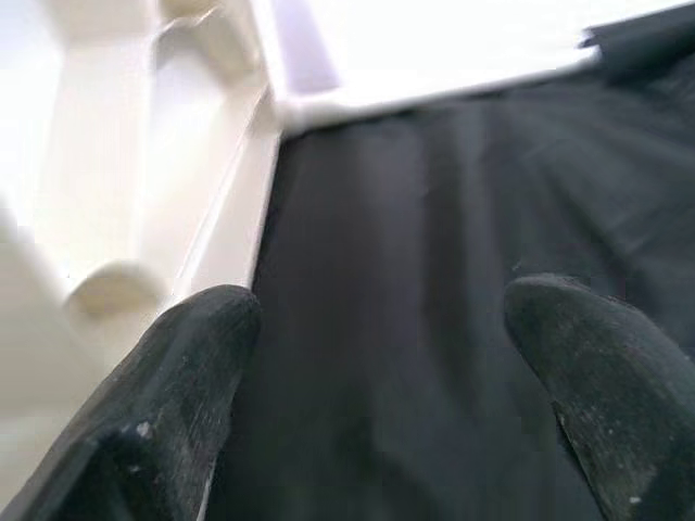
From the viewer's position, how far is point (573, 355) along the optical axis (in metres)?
0.076

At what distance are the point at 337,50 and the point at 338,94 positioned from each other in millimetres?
52

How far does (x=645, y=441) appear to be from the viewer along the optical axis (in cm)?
6.1

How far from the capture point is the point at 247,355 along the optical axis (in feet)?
0.302

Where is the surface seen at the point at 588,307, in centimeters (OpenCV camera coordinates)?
(4.2, 0.9, 7.6)

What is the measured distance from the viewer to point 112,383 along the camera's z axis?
0.201 ft

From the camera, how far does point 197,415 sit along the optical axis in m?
0.068

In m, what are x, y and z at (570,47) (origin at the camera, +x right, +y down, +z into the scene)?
(0.274, -0.254, 0.537)

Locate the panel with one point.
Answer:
(121, 163)

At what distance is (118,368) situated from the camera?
65mm

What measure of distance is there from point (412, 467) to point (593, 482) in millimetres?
130

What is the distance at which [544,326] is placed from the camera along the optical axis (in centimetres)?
8.6

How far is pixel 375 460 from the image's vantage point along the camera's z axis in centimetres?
19.5

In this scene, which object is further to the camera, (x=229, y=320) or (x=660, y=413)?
(x=229, y=320)
